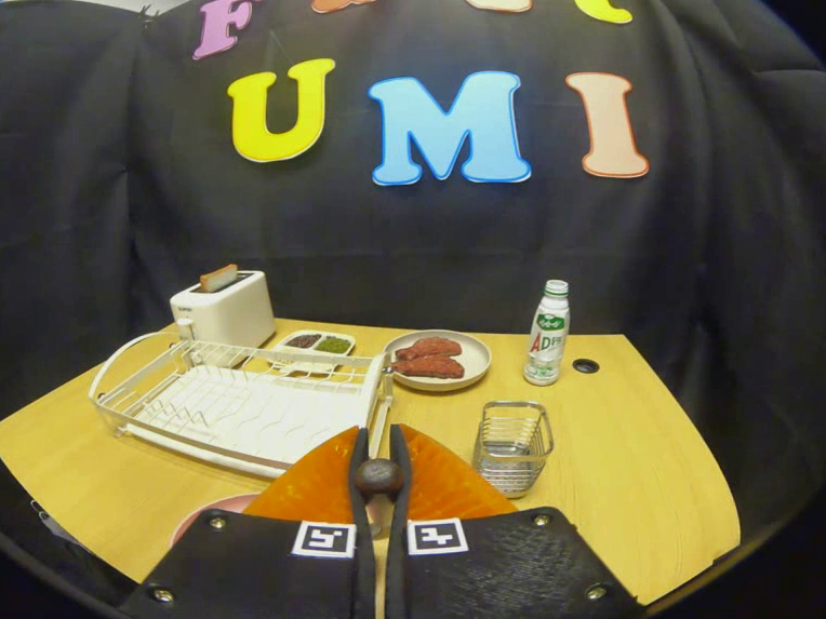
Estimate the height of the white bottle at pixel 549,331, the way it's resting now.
Around 20.3 centimetres
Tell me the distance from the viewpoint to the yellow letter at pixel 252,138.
Around 82.0 centimetres
